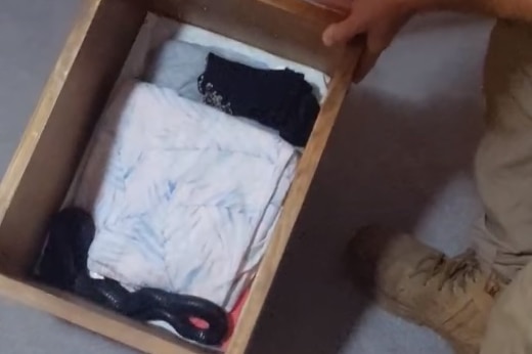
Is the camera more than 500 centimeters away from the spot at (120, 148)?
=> No.
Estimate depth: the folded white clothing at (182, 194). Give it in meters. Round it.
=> 2.68 meters.
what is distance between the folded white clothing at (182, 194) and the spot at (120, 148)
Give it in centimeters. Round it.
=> 14 centimeters.
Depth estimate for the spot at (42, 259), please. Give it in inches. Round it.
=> 106 inches.
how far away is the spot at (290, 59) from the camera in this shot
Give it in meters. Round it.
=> 2.82 meters.
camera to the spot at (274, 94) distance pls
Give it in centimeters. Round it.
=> 274 centimeters.
